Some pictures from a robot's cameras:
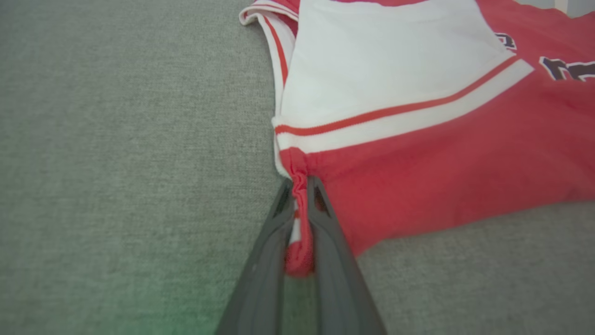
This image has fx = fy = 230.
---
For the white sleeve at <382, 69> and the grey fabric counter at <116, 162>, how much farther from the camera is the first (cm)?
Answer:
3.1 cm
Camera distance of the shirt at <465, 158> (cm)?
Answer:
11.0 cm
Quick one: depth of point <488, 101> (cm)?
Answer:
12.7 cm
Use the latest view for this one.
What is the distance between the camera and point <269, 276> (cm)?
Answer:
6.3 cm
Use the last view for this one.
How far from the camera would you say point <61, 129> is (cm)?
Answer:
10.4 cm
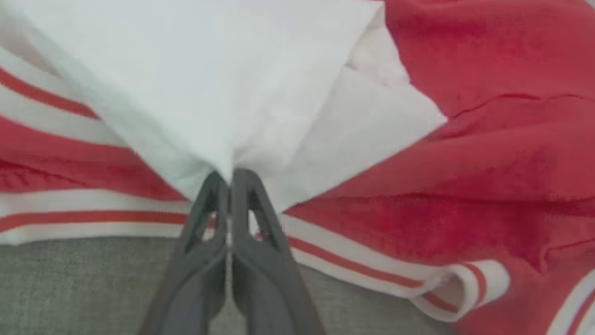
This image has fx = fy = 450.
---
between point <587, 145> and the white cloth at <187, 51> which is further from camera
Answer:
Point <587, 145>
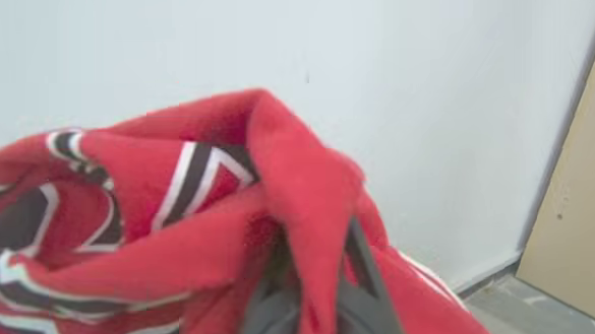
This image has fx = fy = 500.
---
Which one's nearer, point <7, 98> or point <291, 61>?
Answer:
Point <7, 98>
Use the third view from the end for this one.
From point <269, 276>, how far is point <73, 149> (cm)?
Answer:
11.1 cm
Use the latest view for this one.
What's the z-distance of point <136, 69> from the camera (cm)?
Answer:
46.3 cm
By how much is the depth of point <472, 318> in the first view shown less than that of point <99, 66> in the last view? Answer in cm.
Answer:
35.5 cm
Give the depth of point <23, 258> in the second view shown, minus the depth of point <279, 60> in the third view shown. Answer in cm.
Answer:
-44.5 cm
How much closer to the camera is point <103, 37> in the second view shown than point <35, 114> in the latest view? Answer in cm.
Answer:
31.6 cm
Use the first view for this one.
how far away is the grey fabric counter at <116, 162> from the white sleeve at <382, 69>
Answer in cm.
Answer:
14.5 cm
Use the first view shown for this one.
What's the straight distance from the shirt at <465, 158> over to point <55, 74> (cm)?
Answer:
22.4 cm
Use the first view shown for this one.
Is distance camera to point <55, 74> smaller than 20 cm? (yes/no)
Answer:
Yes
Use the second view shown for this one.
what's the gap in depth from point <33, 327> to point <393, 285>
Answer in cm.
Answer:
5.5 cm
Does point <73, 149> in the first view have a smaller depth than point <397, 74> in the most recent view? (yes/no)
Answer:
Yes
